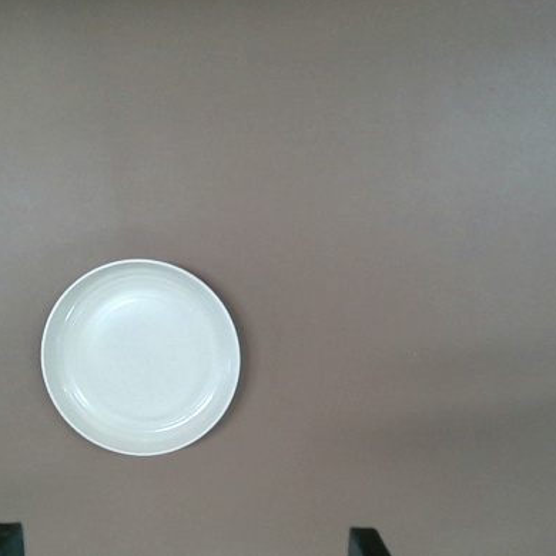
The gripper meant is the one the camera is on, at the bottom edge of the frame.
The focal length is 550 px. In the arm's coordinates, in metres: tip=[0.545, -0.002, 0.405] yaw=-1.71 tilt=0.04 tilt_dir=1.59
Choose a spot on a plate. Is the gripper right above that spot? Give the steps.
Plate: pixel (140, 351)
Going straight down, the gripper lands at: (227, 350)
Gap right in the picture ~ -0.090 m
Gap up in the picture ~ -0.001 m
Picture right, in the arm's axes = (cos(yaw), sin(yaw)) = (cos(-1.71), sin(-1.71)) = (-0.139, -0.990)
Picture up, in the arm's axes = (-sin(yaw), cos(yaw)) = (0.990, -0.139)
Move = gap right * picture right + gap up * picture up = -0.090 * (-0.139, -0.990) + (-0.001) * (0.990, -0.139) = (0.012, 0.089) m
New position = tip + move = (0.545, -0.002) + (0.012, 0.089) = (0.557, 0.087) m
Distance to move = sqrt(0.012**2 + 0.089**2) = 0.090 m
Lined up (within 0.02 m)? 0.090 >= 0.02, so no
